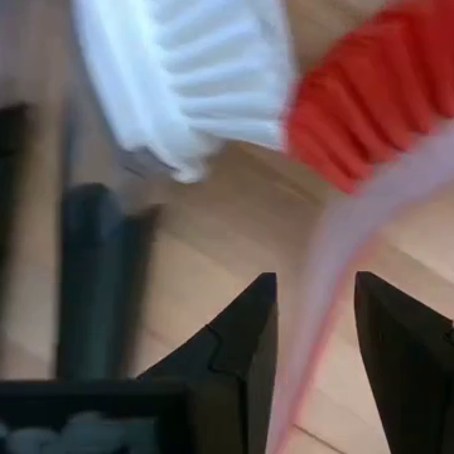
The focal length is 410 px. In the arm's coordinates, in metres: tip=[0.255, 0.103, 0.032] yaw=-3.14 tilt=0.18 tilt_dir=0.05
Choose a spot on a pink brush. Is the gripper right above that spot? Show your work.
Pink brush: pixel (381, 189)
Spot straight below the gripper: (336, 243)
Gap right in the picture ~ 0.014 m
Gap up in the picture ~ 0.020 m
Picture right, in the arm's axes = (cos(yaw), sin(yaw)) = (cos(-3.14), sin(-3.14)) = (-1.000, -0.002)
Picture up, in the arm's axes = (-sin(yaw), cos(yaw)) = (0.002, -1.000)
Move = gap right * picture right + gap up * picture up = 0.014 * (-1.000, -0.002) + 0.020 * (0.002, -1.000) = (-0.014, -0.020) m
Target = tip + move = (0.255, 0.103) + (-0.014, -0.020) = (0.241, 0.083) m
Length of the move = sqrt((-0.014)**2 + (-0.020)**2) = 0.024 m
Lined up (within 0.02 m)? 0.024 >= 0.02, so no
